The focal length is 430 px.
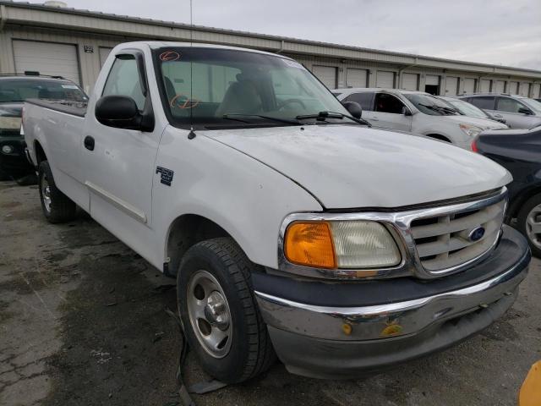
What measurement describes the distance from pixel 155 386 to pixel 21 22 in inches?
566

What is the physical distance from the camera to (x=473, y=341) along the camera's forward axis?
9.00 feet

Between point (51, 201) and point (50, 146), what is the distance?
2.46 feet

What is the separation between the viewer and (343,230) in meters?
1.72

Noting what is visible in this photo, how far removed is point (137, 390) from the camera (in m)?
2.23

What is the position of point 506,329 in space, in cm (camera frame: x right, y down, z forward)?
(161, 86, 291)

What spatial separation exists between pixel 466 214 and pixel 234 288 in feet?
3.70

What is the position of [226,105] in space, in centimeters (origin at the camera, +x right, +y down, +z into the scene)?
(-28, -64, 279)

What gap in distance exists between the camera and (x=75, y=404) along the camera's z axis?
6.93 ft

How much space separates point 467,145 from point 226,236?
21.6 ft

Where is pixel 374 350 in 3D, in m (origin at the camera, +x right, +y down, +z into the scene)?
(0.41, 0.58, 1.68)

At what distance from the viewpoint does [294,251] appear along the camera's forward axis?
5.67ft

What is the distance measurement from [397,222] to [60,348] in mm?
2138

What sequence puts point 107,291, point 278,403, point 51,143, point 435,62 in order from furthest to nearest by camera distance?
point 435,62
point 51,143
point 107,291
point 278,403

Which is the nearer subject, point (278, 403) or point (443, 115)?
point (278, 403)

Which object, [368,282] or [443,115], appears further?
[443,115]

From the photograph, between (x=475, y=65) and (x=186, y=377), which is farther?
(x=475, y=65)

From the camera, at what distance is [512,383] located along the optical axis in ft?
7.69

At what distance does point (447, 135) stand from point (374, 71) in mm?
17657

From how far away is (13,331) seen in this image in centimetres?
277

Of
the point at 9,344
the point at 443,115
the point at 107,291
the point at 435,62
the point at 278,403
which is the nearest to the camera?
the point at 278,403

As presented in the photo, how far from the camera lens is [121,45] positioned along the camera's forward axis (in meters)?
3.40

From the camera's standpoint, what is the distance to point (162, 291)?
336cm
